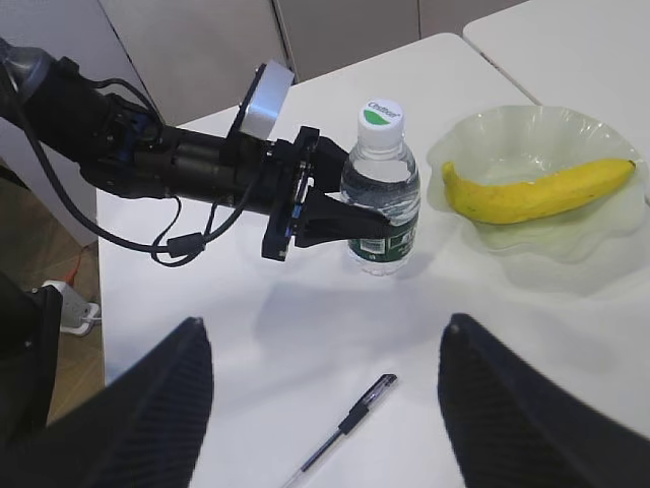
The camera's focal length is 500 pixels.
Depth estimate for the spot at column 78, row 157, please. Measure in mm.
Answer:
368 mm
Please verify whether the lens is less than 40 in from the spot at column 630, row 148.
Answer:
Yes
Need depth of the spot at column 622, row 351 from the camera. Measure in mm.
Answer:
444 mm
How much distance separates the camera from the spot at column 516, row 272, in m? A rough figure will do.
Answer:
0.51 m
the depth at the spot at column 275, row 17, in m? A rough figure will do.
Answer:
1.37 m
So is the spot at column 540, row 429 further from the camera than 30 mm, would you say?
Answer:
Yes
